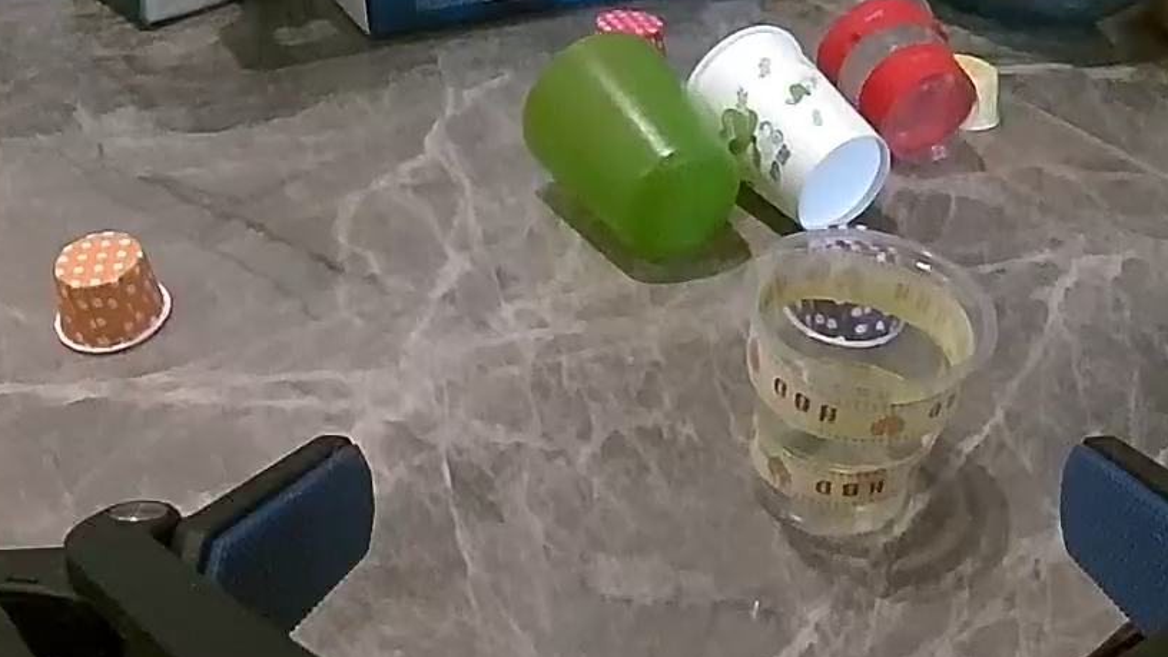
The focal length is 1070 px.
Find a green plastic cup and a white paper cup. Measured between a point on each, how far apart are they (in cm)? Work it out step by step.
Green plastic cup: at (614, 126), depth ≈ 43.2 cm
White paper cup: at (797, 139), depth ≈ 45.1 cm
Offset across the image ≈ 7.6 cm
Depth offset = 45.1 − 43.2 = 1.9 cm
Total distance = √(offset across the image² + depth offset²) = √(7.6² + 1.9²) = 7.8 cm
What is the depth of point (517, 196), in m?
0.480
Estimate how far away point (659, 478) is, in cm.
33.8
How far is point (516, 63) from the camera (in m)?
0.602
